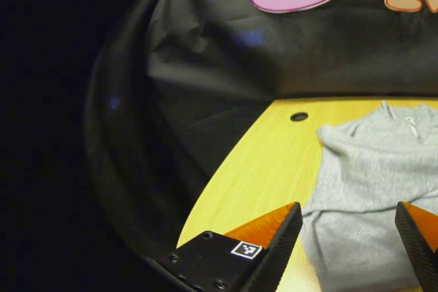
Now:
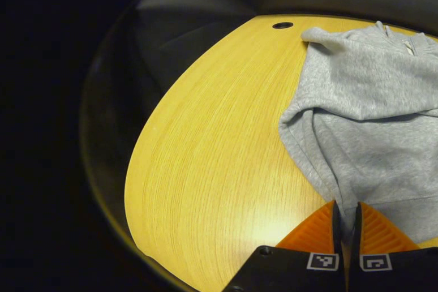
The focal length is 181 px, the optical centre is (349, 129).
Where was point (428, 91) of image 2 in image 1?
[421, 180]
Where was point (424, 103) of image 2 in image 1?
[415, 193]
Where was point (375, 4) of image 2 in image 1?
[377, 80]
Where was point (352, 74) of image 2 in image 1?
[355, 178]
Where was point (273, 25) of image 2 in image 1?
[291, 116]
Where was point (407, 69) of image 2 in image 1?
[399, 168]
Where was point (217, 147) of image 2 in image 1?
hidden
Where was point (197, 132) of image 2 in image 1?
[242, 219]
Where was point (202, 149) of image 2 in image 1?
hidden
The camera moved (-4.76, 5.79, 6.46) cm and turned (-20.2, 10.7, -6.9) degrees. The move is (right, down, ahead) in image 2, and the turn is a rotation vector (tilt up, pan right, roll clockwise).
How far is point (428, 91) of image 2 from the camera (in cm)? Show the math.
Match in image 1: (421, 180)
Lens distortion: too large to triangulate
Depth ≈ 20.9 cm
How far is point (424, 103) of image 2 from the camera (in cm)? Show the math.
Match in image 1: (415, 193)
Lens distortion: too large to triangulate
Depth ≈ 20.7 cm
